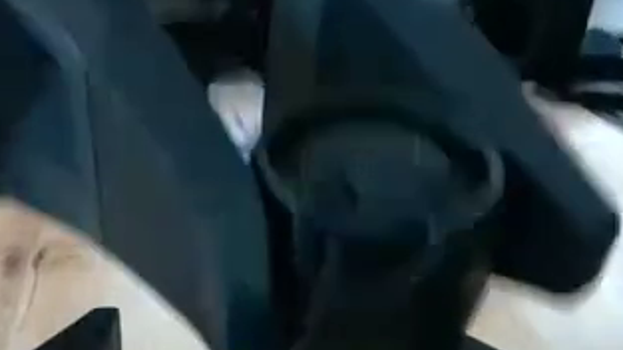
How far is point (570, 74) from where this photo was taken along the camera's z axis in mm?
475

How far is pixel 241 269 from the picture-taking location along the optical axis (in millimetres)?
65

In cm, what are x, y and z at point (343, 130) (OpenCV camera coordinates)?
(0.3, -0.5, 7.4)

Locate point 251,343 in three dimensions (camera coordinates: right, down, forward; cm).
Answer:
(-0.6, 1.8, 6.6)

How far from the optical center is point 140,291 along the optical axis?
0.23 metres

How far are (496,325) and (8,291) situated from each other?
6.97 inches

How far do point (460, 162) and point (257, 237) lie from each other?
0.02m

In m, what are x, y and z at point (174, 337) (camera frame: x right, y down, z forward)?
(-0.046, 0.055, 0.212)

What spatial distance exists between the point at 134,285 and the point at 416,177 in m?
0.19

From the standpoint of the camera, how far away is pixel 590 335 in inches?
9.56

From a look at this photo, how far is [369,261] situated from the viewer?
0.06 meters

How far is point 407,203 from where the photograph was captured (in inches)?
2.58

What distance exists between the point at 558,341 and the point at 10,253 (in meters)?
0.21

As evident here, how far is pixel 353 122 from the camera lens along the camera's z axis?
7.5 cm

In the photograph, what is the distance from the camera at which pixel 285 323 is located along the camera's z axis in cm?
6.7

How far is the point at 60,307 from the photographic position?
0.717 feet
